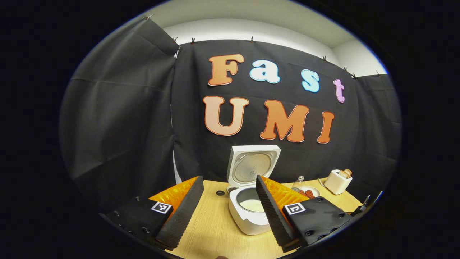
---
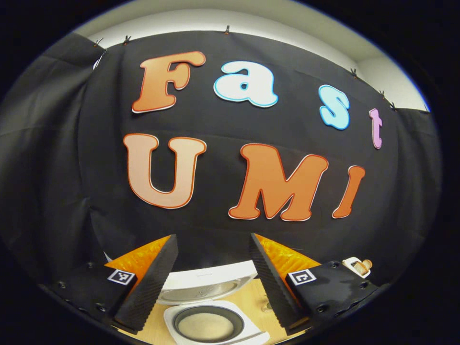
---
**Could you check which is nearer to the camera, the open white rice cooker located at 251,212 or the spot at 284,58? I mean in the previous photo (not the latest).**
open white rice cooker located at 251,212

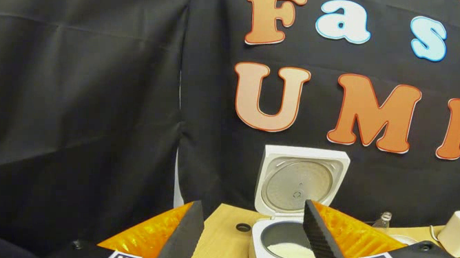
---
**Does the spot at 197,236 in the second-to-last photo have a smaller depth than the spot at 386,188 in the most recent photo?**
yes

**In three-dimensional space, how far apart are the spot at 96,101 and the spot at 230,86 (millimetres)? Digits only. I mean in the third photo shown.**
595

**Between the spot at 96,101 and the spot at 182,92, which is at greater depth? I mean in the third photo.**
spot at 182,92

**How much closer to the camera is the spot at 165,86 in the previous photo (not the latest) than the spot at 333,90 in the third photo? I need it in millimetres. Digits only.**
328

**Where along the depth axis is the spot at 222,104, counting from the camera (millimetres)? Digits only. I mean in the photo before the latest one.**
489

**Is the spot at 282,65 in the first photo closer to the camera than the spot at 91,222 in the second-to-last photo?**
no

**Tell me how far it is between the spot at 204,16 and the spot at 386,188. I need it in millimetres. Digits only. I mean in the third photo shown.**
1270

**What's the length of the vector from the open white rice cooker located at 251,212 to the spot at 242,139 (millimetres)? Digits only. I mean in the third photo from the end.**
584

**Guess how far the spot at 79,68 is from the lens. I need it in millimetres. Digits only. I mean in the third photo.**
556

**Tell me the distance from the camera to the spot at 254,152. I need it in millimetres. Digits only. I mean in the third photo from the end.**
465

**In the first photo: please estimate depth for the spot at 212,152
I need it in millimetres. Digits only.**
914

